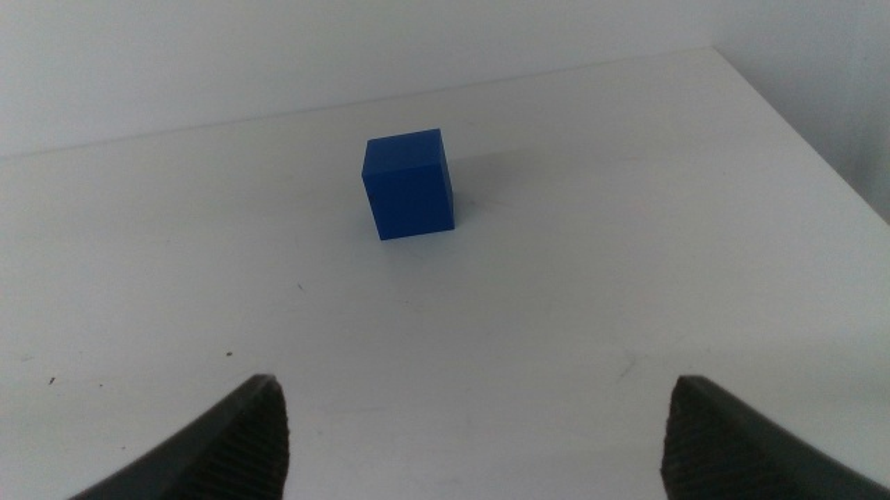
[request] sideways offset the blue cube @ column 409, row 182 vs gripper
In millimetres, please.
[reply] Left: 31 millimetres.
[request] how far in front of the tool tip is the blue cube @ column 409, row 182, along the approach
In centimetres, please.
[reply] 28.7 centimetres.
